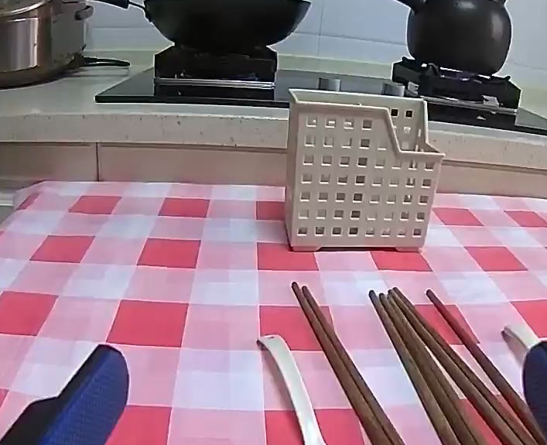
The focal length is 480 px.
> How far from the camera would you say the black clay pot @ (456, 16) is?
75.7 centimetres.
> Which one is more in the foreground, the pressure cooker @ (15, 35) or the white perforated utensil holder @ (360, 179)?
The white perforated utensil holder.
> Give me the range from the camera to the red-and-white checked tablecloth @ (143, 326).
34.3 centimetres.
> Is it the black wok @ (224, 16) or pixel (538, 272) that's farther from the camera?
The black wok @ (224, 16).
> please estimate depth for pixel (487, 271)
44.4 centimetres.
